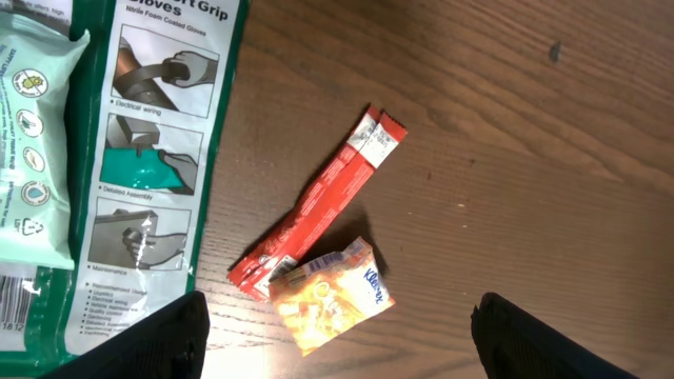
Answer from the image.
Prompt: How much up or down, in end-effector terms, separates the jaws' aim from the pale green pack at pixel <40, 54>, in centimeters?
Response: Up by 6.0 centimeters

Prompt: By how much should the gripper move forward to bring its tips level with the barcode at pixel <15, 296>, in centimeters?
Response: Approximately 7.3 centimeters

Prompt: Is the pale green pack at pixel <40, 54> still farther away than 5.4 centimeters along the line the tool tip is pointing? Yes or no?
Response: Yes

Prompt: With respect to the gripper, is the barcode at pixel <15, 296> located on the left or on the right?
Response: Left

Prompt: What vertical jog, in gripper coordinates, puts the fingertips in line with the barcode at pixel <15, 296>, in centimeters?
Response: Down by 6.5 centimeters

